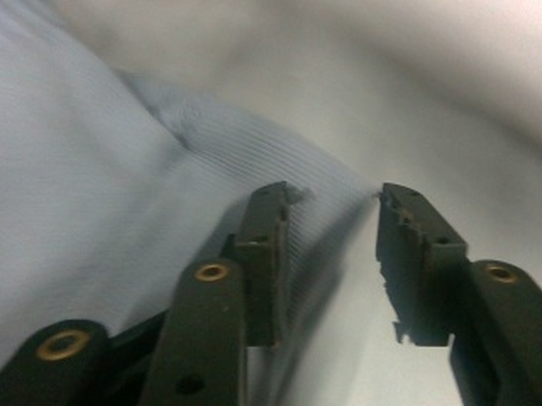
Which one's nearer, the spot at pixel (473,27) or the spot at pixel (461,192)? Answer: spot at pixel (461,192)
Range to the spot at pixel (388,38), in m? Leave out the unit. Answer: 0.17
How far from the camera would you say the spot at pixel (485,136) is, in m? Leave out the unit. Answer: 0.16
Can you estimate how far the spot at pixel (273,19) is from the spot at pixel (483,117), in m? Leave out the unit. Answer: 0.11
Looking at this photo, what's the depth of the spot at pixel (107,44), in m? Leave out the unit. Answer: 0.14
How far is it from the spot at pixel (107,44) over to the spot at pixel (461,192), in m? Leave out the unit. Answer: 0.15
